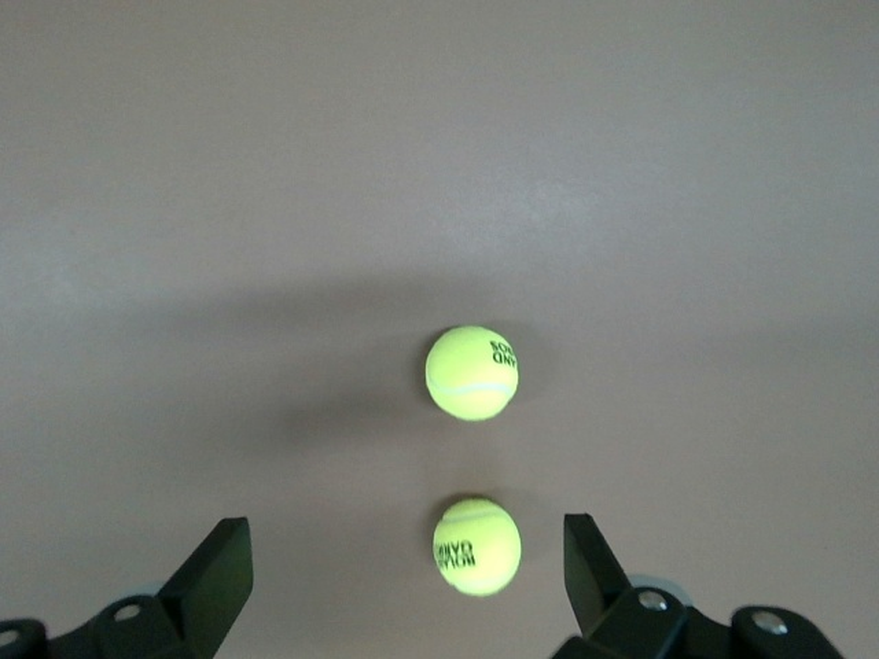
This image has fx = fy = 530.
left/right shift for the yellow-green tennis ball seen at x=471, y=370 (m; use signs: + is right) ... +0.033
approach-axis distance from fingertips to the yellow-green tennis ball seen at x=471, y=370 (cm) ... 20.8
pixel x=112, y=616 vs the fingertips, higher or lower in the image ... lower
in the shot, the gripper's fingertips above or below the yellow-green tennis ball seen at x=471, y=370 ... below
